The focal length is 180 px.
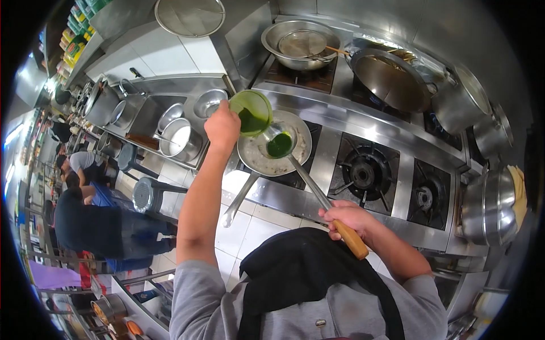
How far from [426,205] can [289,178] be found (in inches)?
29.09

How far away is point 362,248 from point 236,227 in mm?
1385

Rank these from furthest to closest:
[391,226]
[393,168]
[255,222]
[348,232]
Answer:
[255,222], [393,168], [391,226], [348,232]

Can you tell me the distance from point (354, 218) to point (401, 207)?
19.26 inches

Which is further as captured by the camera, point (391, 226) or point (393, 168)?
point (393, 168)

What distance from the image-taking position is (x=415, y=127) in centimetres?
59.4

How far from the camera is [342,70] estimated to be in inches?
29.24

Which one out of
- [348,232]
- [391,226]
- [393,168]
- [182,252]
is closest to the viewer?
[182,252]

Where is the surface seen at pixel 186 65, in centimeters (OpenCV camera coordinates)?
(-45.6, -55.4, 73.1)

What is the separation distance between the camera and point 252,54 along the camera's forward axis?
26.56 inches

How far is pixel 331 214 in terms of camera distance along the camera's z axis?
340 millimetres

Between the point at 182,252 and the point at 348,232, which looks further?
the point at 348,232

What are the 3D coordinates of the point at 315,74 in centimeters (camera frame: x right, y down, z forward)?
(20.0, -43.3, 70.3)

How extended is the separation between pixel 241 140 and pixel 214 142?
283mm

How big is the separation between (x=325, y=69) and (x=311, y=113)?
0.25m

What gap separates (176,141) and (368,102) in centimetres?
93.1

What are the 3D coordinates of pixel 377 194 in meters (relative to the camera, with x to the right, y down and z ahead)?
(0.456, 0.111, 0.651)

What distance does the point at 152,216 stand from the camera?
3.753 feet

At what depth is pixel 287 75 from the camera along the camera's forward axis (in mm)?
763

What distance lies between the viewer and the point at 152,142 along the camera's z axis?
1.22 metres

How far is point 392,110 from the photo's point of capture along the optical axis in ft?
2.21

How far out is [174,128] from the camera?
2.332 feet
